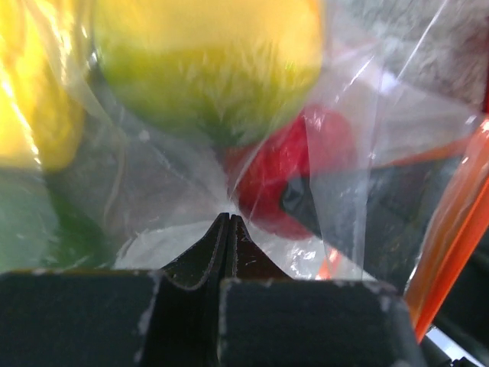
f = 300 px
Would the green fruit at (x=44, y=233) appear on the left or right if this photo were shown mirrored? Right.
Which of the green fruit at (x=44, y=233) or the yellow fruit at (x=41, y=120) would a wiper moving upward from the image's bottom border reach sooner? The green fruit.
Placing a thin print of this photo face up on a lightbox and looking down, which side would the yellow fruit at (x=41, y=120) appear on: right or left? Left.
